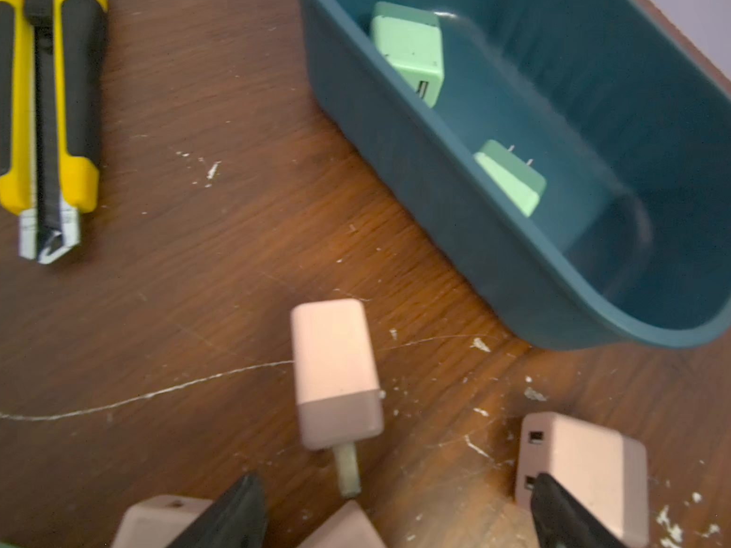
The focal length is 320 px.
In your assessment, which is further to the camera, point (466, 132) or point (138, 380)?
point (466, 132)

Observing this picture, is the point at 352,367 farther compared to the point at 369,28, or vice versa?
the point at 369,28

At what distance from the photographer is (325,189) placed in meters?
0.177

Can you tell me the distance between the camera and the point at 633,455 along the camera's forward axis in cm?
11.8

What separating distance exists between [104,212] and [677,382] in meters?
0.312

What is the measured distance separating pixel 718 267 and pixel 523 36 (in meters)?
0.177

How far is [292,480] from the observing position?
0.407 feet

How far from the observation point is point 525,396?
0.149m

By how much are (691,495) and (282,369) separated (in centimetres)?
21.9

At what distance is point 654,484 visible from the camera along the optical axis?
0.142 metres

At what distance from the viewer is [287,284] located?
155mm

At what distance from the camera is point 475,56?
0.757 ft

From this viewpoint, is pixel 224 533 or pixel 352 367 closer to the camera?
pixel 224 533

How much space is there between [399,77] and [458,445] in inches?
5.72

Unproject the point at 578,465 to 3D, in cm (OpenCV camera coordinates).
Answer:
(8.6, 7.2, 11.5)

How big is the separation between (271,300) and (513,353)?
0.124m

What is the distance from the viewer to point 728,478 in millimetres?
149

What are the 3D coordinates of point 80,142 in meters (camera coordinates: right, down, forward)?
(-0.121, -0.052, 0.152)

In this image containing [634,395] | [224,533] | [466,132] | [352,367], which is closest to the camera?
[224,533]

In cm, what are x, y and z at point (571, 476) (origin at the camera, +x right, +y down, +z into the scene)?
(8.3, 7.5, 11.3)

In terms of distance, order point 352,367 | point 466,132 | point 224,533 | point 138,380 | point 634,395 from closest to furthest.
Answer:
point 224,533, point 352,367, point 138,380, point 634,395, point 466,132

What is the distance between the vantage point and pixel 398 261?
0.167m

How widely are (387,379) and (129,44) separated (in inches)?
8.54
